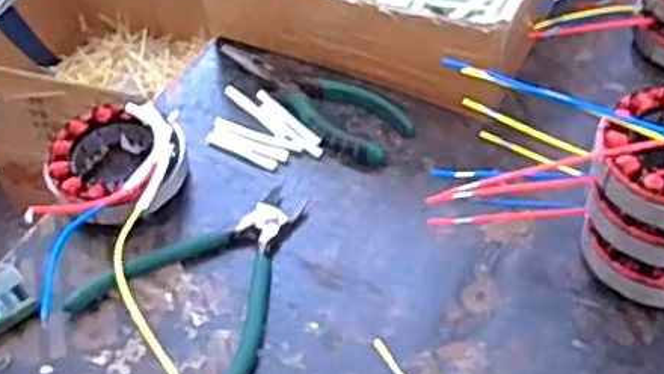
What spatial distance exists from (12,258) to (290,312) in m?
0.180

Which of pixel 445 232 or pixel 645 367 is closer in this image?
pixel 645 367

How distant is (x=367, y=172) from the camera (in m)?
0.582

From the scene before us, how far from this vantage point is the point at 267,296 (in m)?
0.524

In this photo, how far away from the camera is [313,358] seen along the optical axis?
0.498m

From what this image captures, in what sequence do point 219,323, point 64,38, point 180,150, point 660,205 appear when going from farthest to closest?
point 64,38 → point 180,150 → point 219,323 → point 660,205

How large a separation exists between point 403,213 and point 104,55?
2.484ft

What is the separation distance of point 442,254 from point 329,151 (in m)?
0.111

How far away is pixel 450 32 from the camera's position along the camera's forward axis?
0.554m

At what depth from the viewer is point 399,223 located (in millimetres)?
554

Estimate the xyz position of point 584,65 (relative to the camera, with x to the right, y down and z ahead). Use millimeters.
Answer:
(191, -92, 643)

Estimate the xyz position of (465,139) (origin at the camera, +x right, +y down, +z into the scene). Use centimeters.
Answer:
(9.2, -3.3, 59.3)

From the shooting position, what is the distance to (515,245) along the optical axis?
1.764 feet

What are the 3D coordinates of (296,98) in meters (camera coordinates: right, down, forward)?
(-0.025, -0.062, 0.608)

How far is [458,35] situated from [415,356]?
0.675ft

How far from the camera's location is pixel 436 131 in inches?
23.73

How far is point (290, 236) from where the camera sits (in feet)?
1.811

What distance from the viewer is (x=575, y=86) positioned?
0.635 m

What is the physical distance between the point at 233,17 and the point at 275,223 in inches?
7.24

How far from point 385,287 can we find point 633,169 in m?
0.162

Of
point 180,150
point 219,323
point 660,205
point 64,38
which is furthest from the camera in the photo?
point 64,38

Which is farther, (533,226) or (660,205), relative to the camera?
(533,226)

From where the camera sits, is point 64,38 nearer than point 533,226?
No
